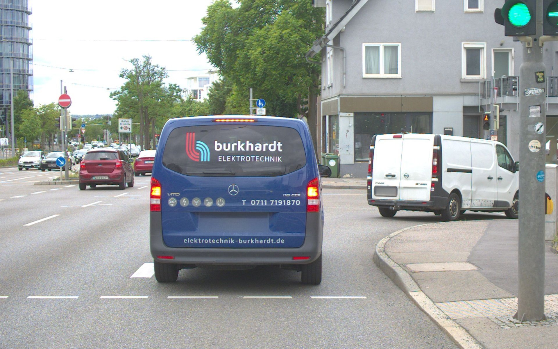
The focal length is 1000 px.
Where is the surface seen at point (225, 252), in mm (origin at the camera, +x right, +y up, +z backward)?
(-515, -812, -9935)

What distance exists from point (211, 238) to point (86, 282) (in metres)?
2.26

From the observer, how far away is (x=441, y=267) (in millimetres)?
12026

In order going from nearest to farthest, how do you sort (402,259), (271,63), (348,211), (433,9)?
1. (402,259)
2. (348,211)
3. (433,9)
4. (271,63)

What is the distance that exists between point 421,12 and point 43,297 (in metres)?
35.2

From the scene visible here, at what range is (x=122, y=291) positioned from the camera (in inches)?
421

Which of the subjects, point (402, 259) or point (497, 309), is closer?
point (497, 309)

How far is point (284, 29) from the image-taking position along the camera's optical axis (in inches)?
2297

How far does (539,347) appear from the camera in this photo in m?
7.56

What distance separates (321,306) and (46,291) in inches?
119

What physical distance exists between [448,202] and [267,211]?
40.3 ft

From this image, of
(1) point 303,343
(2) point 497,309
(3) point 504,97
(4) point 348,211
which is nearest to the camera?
(1) point 303,343

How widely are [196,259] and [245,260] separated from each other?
49cm

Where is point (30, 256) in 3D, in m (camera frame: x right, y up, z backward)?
(-3.47, -1.19, -14.03)

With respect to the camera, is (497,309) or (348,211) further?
(348,211)

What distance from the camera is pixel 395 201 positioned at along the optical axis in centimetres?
2201

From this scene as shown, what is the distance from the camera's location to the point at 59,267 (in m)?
12.8

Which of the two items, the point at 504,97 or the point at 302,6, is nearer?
the point at 504,97

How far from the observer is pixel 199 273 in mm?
10661

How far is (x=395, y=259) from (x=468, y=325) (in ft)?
14.4

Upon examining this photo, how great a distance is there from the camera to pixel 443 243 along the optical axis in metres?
15.1

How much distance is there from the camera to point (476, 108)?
4391 cm

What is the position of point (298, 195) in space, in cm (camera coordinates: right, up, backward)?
(21, -25, -994)
